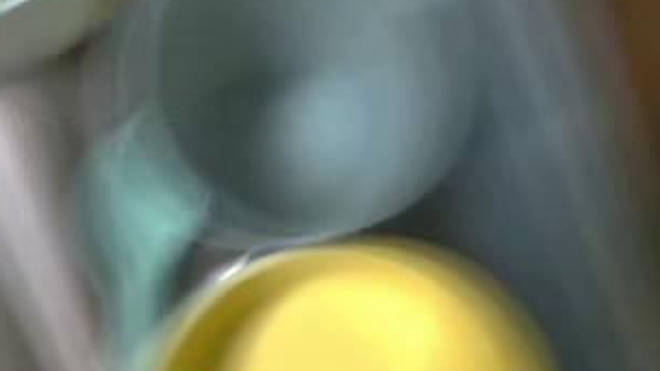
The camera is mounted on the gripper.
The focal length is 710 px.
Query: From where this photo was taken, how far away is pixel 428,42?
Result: approximately 27.0 cm
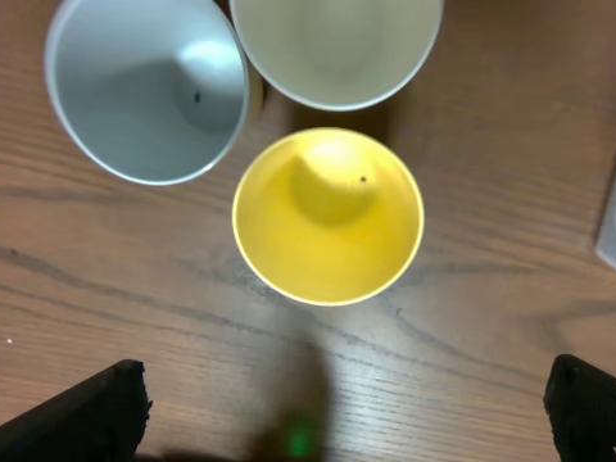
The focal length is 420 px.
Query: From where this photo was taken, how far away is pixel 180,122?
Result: approximately 24.3 cm
